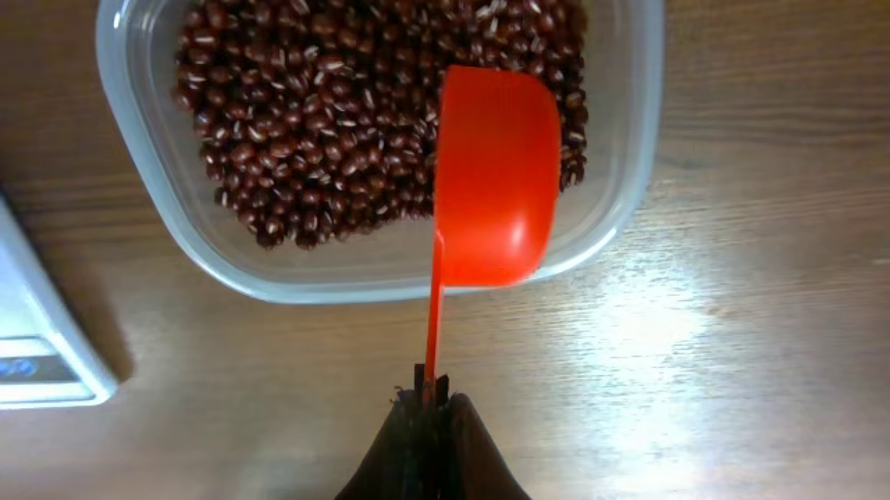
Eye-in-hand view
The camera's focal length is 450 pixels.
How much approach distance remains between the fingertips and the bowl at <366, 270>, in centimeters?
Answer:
Roughly 7.5 centimeters.
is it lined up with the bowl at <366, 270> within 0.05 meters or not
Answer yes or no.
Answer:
yes
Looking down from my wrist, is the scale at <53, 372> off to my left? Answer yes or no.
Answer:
yes
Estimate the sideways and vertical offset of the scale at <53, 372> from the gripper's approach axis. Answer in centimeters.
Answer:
You'd move 22.9 centimeters to the left and 10.4 centimeters down.
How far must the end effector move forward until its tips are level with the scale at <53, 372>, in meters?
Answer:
The scale at <53, 372> is 0.135 meters ahead.
